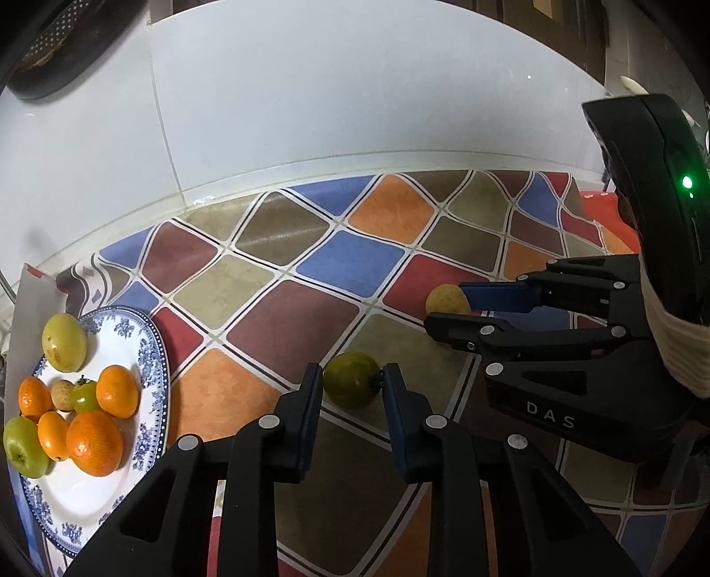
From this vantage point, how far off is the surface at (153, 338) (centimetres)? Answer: 15.2 centimetres
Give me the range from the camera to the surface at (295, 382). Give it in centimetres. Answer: 14.5 centimetres
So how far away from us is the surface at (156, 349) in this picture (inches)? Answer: 5.7 inches
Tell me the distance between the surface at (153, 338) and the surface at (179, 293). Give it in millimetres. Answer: 57 millimetres
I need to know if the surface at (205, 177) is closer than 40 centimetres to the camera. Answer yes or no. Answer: Yes
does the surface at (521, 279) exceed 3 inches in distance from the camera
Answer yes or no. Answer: Yes
